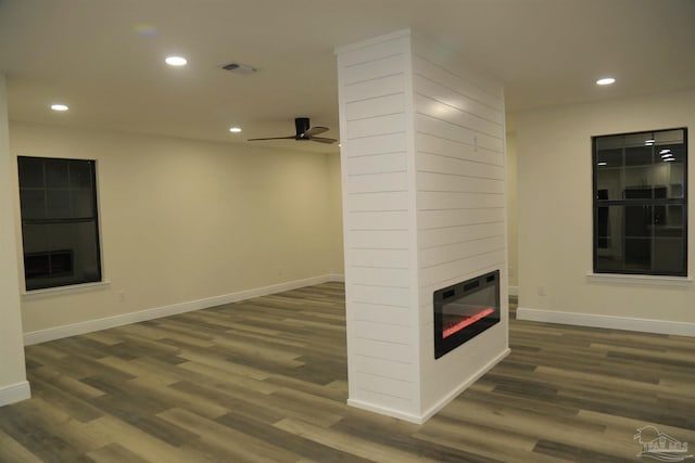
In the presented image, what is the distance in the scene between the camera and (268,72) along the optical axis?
3896mm

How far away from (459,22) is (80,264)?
548 cm

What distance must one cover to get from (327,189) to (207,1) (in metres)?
7.12

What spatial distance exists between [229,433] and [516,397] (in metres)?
2.06

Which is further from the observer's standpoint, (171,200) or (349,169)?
(171,200)

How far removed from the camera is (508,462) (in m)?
2.67

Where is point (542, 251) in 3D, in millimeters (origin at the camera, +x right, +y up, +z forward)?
(2337, -234, 5797)

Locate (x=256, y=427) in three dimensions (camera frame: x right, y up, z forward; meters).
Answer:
(-0.61, -1.31, 3.23)

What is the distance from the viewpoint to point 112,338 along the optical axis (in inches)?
225

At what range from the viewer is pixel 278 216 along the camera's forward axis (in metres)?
8.65

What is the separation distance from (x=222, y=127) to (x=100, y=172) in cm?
165

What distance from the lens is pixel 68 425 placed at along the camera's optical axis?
3369 millimetres

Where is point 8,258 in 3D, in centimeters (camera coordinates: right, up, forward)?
(-263, -21, 374)

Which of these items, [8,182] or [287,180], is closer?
[8,182]

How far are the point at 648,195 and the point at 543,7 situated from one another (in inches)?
137

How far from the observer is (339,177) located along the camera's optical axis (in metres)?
9.48

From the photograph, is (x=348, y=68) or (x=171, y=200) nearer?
(x=348, y=68)

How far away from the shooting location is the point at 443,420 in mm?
3225

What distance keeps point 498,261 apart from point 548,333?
1437mm

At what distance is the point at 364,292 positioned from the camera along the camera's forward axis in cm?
338

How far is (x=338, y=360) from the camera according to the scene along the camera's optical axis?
4.59 m

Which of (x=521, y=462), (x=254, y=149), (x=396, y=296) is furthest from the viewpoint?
(x=254, y=149)

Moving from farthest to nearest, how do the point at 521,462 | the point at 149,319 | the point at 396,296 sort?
the point at 149,319, the point at 396,296, the point at 521,462
